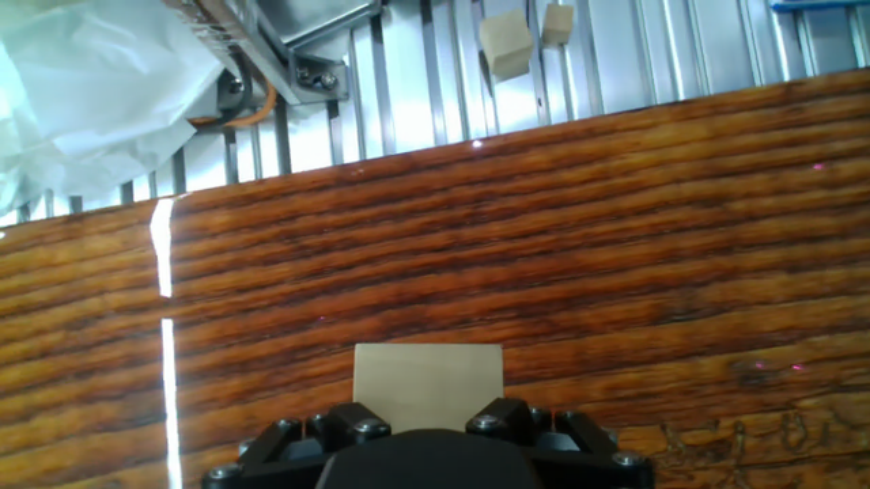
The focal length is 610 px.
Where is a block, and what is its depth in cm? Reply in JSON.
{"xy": [506, 35], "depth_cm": 43.9}
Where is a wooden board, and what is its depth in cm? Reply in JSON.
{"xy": [635, 243], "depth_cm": 44.8}
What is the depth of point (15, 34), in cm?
35.7
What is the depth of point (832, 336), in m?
0.44
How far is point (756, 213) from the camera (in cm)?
44.8
